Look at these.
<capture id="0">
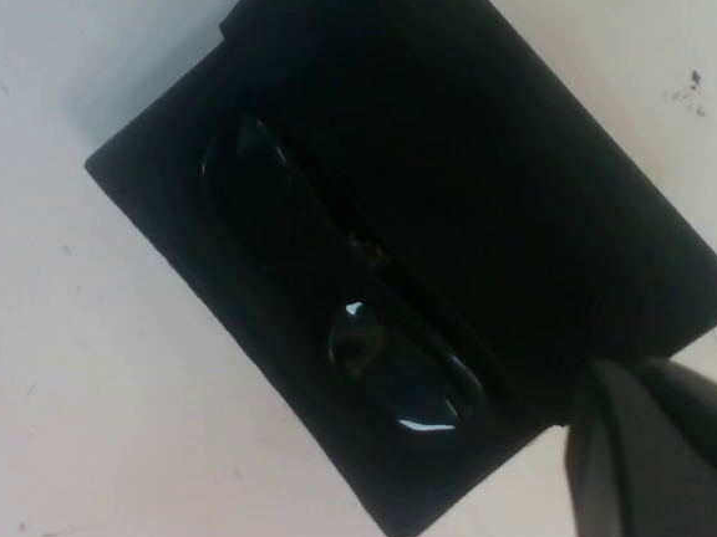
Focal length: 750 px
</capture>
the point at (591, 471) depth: 10.8 cm
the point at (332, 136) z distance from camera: 25.9 cm
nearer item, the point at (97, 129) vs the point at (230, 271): The point at (230, 271)
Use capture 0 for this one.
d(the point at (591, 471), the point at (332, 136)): 17.4 cm
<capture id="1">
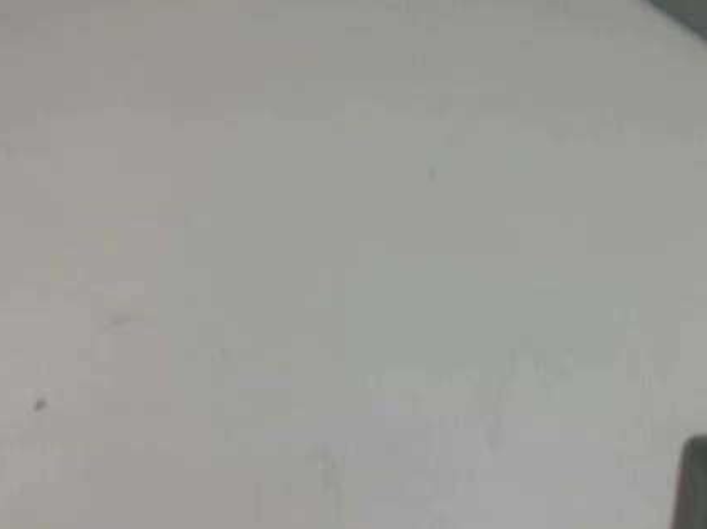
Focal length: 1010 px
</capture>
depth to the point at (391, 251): 42.2 cm
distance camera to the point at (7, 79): 60.8 cm
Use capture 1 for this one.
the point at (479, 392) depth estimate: 34.7 cm
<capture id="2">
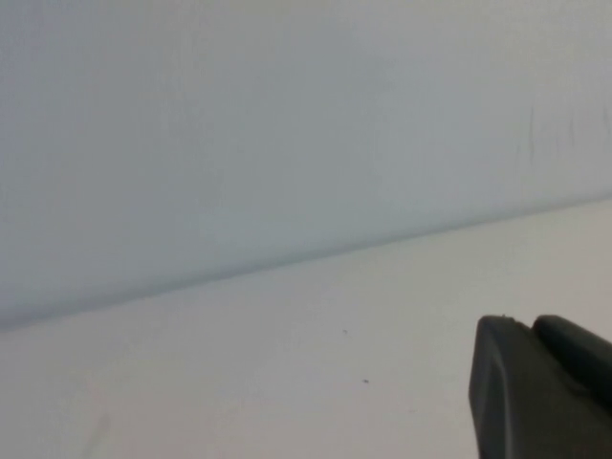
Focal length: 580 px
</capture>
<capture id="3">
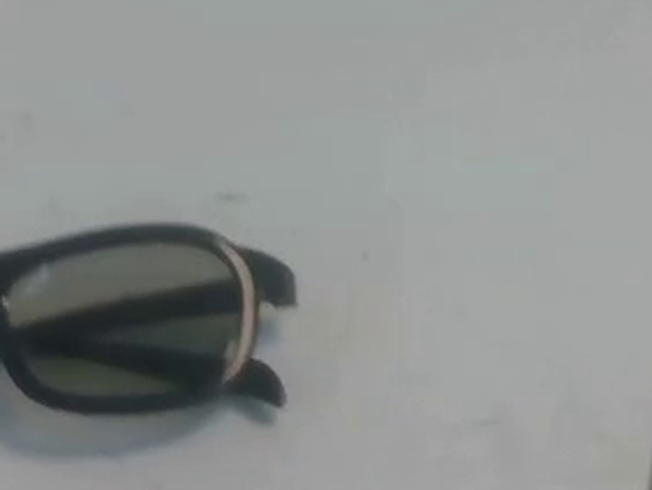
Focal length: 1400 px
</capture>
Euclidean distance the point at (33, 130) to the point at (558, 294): 18.7 cm
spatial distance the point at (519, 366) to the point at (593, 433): 2.8 cm
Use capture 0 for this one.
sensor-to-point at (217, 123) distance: 26.4 cm
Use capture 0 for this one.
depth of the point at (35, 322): 30.7 cm
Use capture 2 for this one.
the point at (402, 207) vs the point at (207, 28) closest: The point at (207, 28)
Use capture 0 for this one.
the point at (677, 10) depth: 28.6 cm
